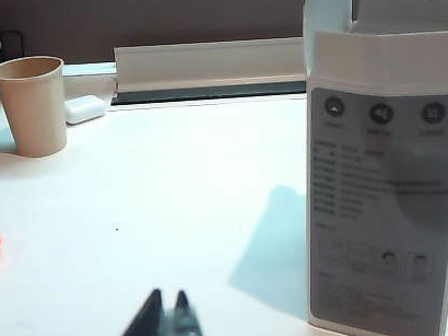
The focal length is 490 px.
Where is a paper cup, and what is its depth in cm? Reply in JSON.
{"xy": [27, 81], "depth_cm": 49.7}
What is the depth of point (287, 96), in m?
0.677
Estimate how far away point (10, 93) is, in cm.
50.4
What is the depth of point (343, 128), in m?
0.253
